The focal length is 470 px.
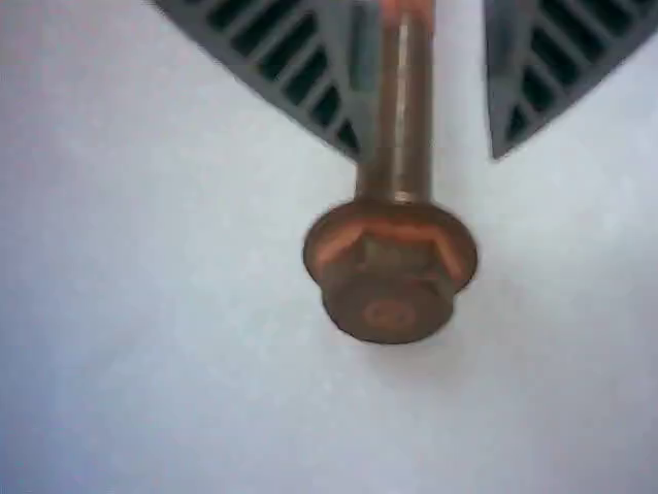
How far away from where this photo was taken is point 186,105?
12.1cm

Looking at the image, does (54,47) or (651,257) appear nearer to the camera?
(54,47)

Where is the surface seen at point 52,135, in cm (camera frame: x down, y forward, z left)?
(-3.0, 12.6, 7.5)

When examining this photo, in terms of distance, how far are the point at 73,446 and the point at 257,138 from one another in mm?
181

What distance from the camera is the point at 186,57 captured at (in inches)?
4.48

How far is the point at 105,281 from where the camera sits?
15.8cm

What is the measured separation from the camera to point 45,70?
0.377ft

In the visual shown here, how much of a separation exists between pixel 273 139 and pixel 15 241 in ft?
0.30

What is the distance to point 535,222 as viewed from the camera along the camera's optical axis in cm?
14.5

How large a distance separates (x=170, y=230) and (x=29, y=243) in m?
0.05

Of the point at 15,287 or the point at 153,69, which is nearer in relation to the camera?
the point at 153,69

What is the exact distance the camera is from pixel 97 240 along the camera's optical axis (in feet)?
0.48

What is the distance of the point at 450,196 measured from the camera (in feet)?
0.46

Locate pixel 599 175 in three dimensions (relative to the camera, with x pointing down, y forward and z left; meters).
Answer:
(-0.020, 0.135, -0.077)

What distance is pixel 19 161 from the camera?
130 millimetres

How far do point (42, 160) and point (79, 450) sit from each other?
15.2 centimetres
